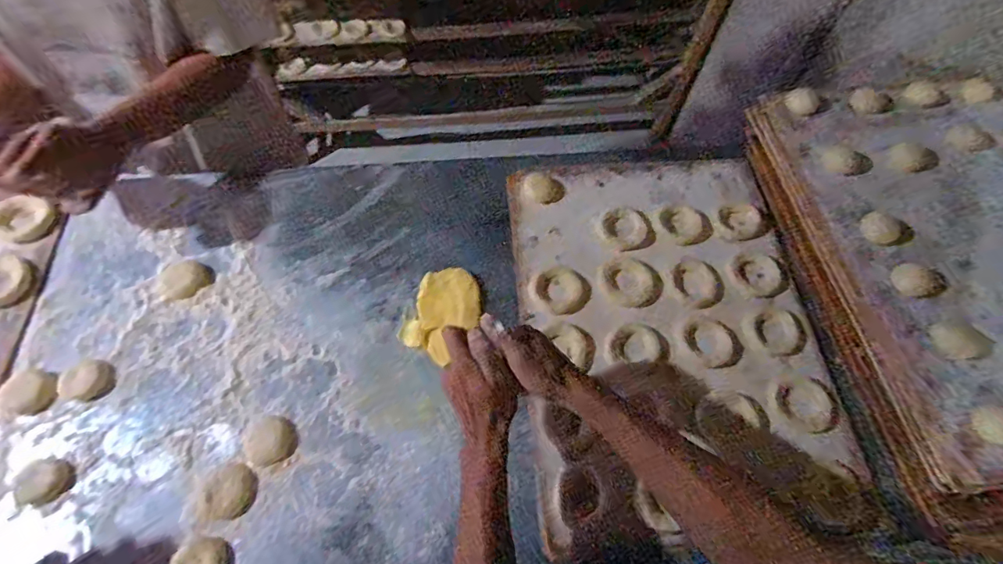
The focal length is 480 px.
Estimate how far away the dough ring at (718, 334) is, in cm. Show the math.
Edges: (683, 342), (740, 342)
Real size: about 7.9 cm
Size in the image = 740 - 683 = 57 px
Depth = focal length * real size / size in the image = 480 * 7.9 / 57 = 66.5 cm
